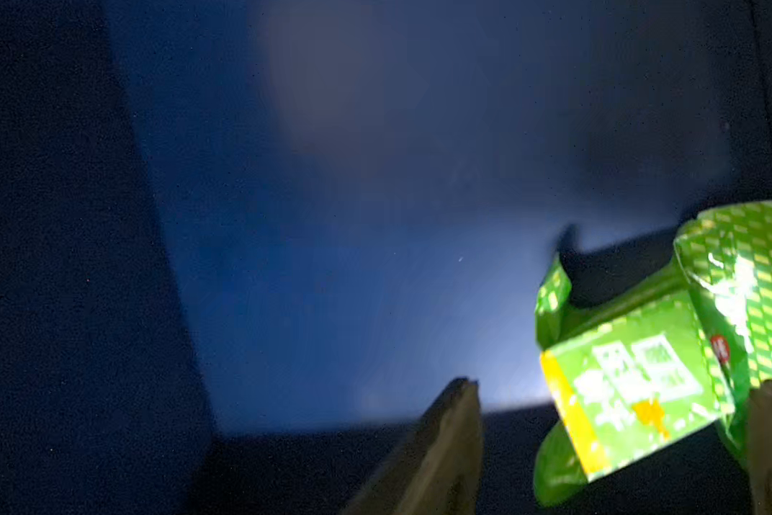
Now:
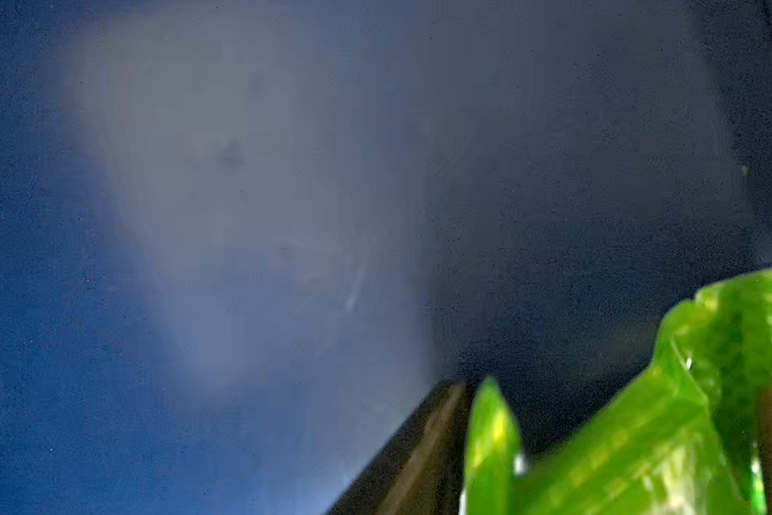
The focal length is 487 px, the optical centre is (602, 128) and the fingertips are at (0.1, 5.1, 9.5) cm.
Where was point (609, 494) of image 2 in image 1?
[617, 323]
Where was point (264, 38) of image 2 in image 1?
[413, 4]
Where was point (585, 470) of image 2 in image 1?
[609, 312]
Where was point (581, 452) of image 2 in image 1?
[610, 306]
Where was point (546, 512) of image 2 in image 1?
[582, 324]
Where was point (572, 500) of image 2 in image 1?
[596, 324]
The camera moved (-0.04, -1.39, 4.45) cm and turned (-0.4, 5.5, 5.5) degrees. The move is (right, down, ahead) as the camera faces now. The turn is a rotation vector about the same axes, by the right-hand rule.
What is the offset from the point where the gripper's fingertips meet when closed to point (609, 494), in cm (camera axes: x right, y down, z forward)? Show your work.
Match in image 1: (617, 323)
Lens distortion: small
Without the rotation = (617, 323) rotated by (0.4, -5.5, -5.5) degrees = (589, 319)
Disparity in y = 319 - 494 = -175 px
Pixels from centre = 319 - 128 = 191 px
Depth = (focal length * move down - pixels from centre * move ahead) / disparity = (487 * (-1.39) - 191 * 4.45) / (-175) = (-676.93 - 849.95) / (-175) = -1526.88 / (-175) = 8.7 cm
Right of the camera ≈ 0.1 cm
Down from the camera ≈ 6.1 cm
Offset = (right, down, depth) - fingertips = (0.1, 6.1, 8.7) - (0.1, 5.1, 9.5) = (0.0, 1.0, -0.8) cm
Between the fingers? yes
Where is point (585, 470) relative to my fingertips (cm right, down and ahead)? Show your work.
Match in image 1: (609, 312)
Lens distortion: small
Without the rotation = (609, 312) rotated by (0.4, -5.5, -5.5) degrees = (580, 309)
Disparity in y = 309 - 470 = -161 px
Pixels from centre = 309 - 128 = 181 px
Depth = (focal length * move down - pixels from centre * move ahead) / disparity = (487 * (-1.39) - 181 * 4.45) / (-161) = (-676.93 - 805.45) / (-161) = -1482.38 / (-161) = 9.2 cm
Right of the camera ≈ -0.3 cm
Down from the camera ≈ 6.0 cm
Offset = (right, down, depth) - fingertips = (-0.3, 6.0, 9.2) - (0.1, 5.1, 9.5) = (-0.4, 0.9, -0.3) cm
Between the fingers? yes
